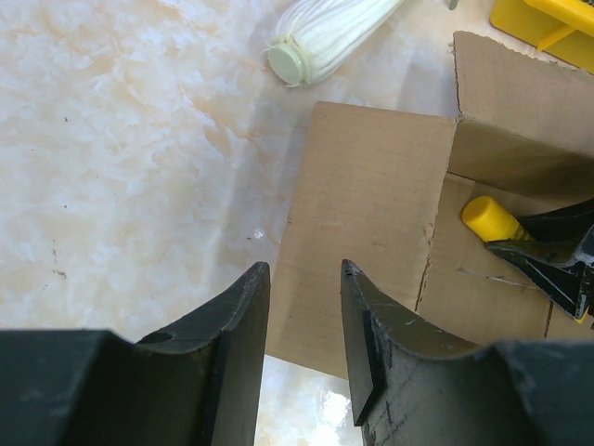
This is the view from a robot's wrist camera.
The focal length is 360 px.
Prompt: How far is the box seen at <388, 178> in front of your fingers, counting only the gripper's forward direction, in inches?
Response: 2.7

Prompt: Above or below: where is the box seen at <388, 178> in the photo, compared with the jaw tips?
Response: above

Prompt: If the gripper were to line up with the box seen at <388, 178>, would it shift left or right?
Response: right

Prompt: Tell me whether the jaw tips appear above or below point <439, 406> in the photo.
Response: above

